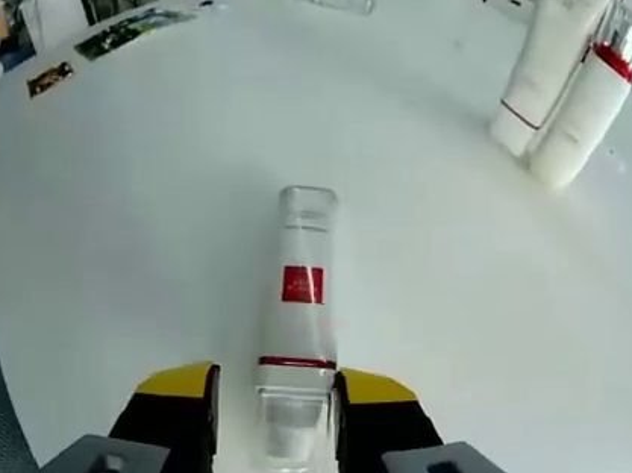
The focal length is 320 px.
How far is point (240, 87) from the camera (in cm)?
24.7
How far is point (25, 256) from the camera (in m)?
0.153
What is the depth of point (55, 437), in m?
0.098
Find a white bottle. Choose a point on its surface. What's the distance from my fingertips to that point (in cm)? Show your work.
Where the fingertips would meet: at (299, 353), depth ≈ 12.8 cm
White bottle: at (299, 350), depth ≈ 10.0 cm
Forward = object depth − fingertip depth = 10.0 − 12.8 = -2.8 cm
Right of the fingertips ≈ -0.3 cm
Down from the fingertips ≈ -1.3 cm
Straight-line distance = √(forward² + right² + down²) = √((-2.8)² + (-0.3)² + (-1.3)²) = 3.1 cm
